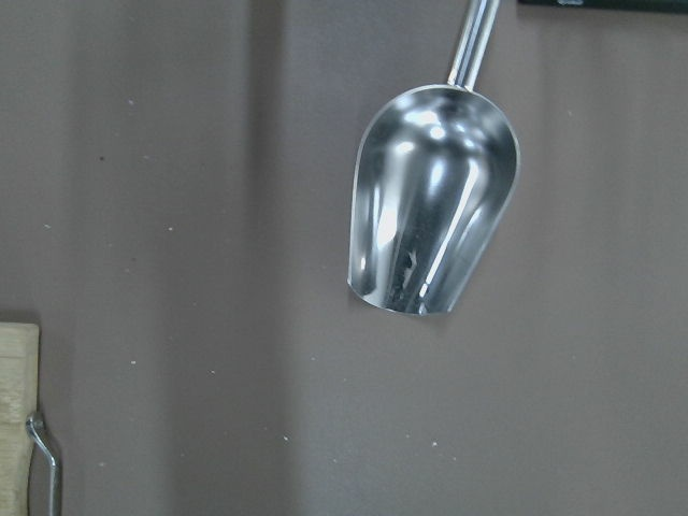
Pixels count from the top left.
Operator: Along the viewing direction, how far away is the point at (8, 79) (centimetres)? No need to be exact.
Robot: About 34 cm.
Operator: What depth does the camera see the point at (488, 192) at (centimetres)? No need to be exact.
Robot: About 31 cm.
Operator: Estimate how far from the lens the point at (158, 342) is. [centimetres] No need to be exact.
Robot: About 35 cm.
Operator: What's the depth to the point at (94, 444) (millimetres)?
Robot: About 346 mm.
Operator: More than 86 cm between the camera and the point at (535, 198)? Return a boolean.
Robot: False
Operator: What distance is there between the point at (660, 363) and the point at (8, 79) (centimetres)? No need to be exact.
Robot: About 49 cm.
